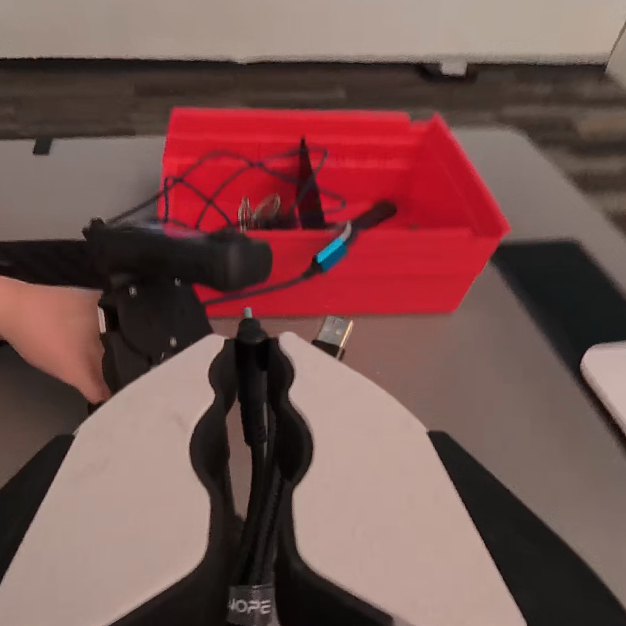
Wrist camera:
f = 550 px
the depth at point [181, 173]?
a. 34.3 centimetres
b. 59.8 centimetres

b

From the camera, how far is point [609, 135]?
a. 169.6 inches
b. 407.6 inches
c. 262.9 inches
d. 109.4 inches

d

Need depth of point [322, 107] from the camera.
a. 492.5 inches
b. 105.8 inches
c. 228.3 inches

b

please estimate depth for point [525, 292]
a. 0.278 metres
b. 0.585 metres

b

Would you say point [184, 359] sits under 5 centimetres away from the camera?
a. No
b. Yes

a

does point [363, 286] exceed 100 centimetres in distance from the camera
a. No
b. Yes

a

